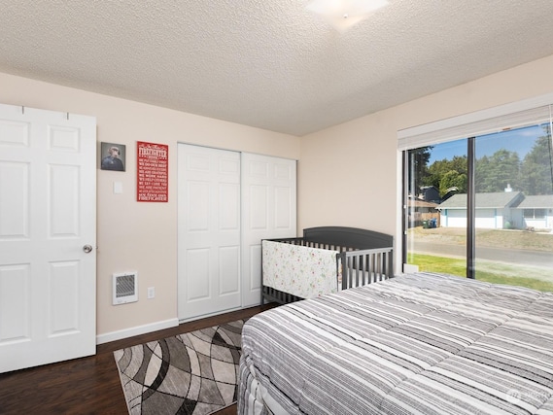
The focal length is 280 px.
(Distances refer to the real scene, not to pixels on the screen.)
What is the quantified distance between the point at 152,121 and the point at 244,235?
5.43ft

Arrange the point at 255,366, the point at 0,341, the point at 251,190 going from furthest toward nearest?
the point at 251,190
the point at 0,341
the point at 255,366

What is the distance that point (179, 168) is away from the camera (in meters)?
3.07

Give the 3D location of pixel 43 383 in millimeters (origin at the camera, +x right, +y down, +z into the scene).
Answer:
(-1658, 1250, 1976)

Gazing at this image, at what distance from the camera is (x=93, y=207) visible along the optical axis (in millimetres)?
2397

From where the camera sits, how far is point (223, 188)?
11.2 feet

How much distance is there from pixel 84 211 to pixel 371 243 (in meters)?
2.75

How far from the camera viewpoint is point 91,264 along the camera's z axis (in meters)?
2.39

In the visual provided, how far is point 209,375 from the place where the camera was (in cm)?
208

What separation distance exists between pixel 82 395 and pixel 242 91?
2587 mm

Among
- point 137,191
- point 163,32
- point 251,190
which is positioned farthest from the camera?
point 251,190

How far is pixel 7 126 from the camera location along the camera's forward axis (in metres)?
2.09

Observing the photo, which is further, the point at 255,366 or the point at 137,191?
the point at 137,191

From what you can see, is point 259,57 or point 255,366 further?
point 259,57

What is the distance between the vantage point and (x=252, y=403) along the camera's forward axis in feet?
4.15

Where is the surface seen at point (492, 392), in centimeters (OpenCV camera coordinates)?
(59, 51, 79)

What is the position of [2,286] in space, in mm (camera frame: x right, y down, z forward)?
(-2055, 590, 2077)

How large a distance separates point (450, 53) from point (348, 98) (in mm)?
906

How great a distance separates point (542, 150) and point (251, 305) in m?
3.21

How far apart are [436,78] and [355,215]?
60.3 inches

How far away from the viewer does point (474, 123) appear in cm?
234

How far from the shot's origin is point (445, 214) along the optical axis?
266 cm

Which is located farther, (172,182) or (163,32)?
(172,182)
